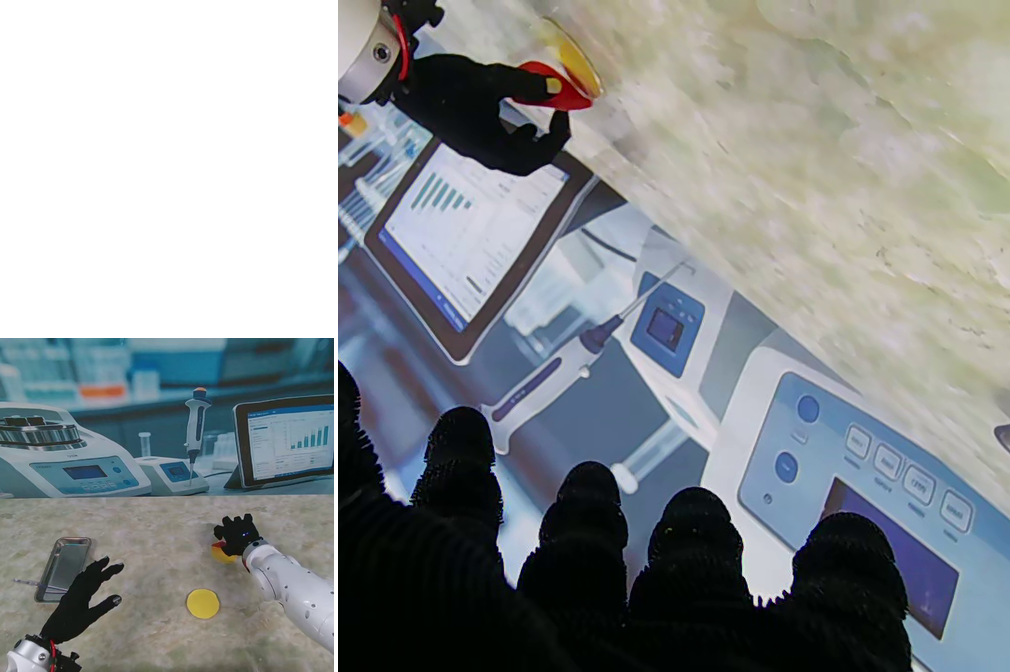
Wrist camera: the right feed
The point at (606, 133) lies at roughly 55 cm from the camera.
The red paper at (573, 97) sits 44 cm from the camera.
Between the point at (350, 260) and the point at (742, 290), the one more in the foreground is the point at (742, 290).
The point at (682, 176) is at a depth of 49 cm.
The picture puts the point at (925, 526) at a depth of 60 cm.
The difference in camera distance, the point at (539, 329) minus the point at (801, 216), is 38 cm.
